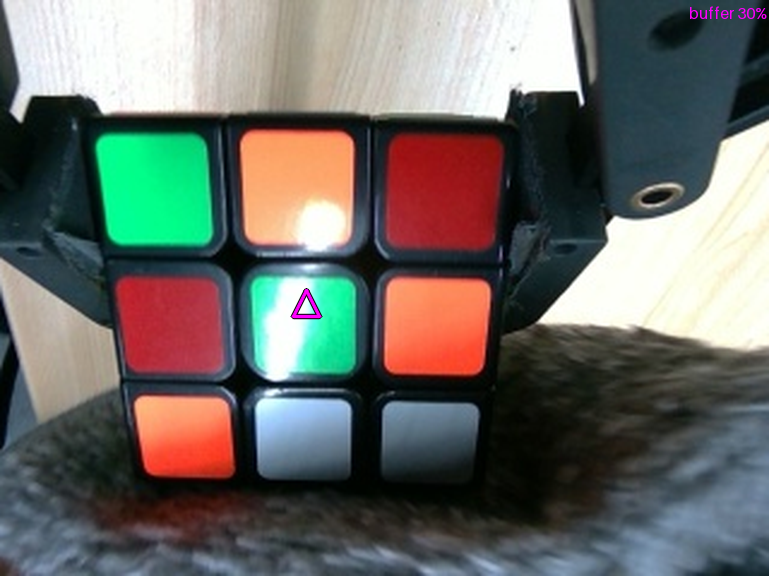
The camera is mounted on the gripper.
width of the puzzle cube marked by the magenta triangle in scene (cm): 6.1
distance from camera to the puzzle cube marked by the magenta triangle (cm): 8.3
